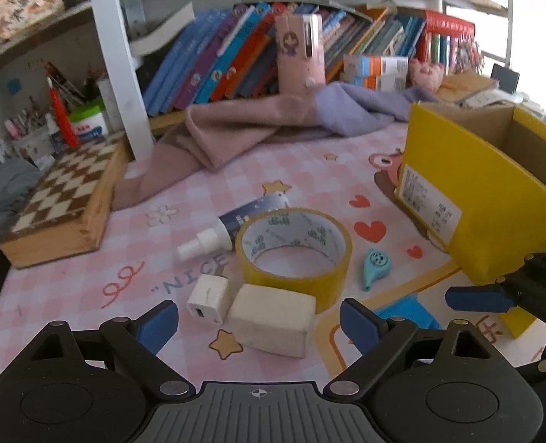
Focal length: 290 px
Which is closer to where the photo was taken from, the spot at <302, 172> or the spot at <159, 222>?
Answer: the spot at <159, 222>
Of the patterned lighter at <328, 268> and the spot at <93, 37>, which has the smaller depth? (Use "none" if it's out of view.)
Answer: none
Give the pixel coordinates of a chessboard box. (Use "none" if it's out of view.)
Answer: <65, 206>
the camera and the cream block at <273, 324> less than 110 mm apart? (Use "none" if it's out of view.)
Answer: no
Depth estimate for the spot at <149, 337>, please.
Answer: about 99 mm
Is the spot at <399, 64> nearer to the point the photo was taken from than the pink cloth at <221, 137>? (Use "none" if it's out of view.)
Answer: no
